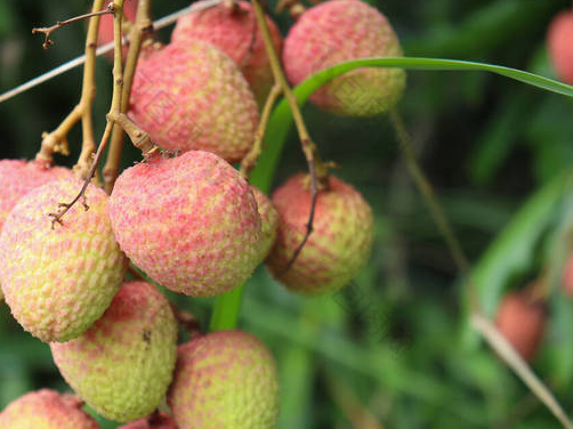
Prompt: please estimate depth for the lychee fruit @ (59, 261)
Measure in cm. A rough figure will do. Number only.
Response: 24

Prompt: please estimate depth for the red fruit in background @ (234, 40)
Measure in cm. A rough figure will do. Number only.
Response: 30

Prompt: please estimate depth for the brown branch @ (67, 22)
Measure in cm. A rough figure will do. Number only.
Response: 25

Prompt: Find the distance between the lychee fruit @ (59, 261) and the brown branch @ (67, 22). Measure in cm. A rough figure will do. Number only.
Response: 5

